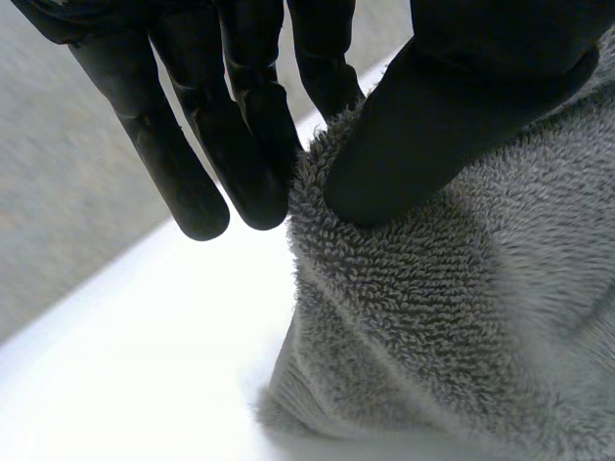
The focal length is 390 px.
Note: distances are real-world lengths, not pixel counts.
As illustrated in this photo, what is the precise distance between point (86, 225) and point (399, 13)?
2.564 feet

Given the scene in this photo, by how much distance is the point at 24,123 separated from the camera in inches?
22.16

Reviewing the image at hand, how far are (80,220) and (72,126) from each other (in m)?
0.149

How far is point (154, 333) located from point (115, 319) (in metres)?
0.096

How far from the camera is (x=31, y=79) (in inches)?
21.92

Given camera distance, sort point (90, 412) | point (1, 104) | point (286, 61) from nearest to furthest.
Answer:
point (90, 412), point (1, 104), point (286, 61)

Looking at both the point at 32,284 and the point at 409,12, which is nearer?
the point at 32,284

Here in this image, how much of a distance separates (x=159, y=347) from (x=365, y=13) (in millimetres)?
764

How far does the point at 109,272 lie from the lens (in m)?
0.630

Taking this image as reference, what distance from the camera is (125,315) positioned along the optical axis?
512 mm

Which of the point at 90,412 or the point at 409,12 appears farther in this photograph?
the point at 409,12

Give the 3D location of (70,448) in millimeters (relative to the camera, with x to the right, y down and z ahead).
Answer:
(-234, 217, 374)

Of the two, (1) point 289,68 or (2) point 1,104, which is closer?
(2) point 1,104

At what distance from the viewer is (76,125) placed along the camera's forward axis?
596 mm

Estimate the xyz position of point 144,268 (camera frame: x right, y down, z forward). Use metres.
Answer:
(-0.254, 0.059, 0.595)

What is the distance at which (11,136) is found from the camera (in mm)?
558

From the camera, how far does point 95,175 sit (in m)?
0.623

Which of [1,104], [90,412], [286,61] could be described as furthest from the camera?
[286,61]

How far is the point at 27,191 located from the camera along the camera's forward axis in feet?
1.909

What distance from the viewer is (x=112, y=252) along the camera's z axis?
25.98 inches

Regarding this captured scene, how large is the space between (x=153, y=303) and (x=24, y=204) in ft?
0.911

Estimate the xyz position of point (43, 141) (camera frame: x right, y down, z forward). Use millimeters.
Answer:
(-401, -136, 579)

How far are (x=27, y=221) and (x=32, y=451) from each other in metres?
0.349
